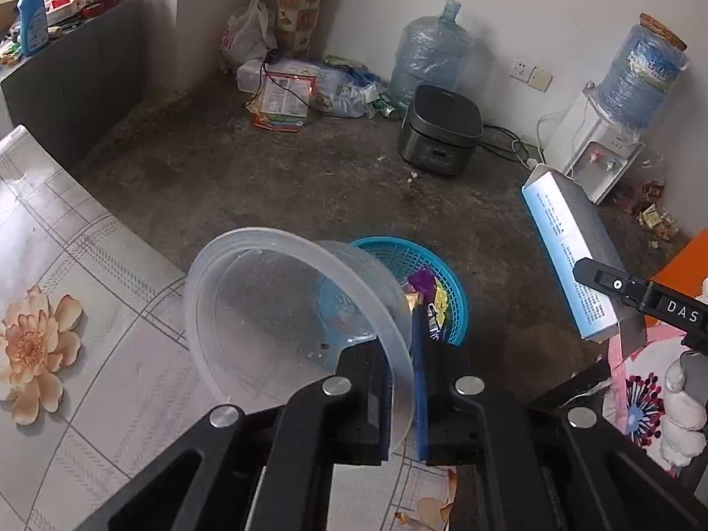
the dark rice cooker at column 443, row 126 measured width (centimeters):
23.2
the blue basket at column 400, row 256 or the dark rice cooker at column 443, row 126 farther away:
dark rice cooker
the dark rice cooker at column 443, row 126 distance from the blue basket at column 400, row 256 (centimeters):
52.5
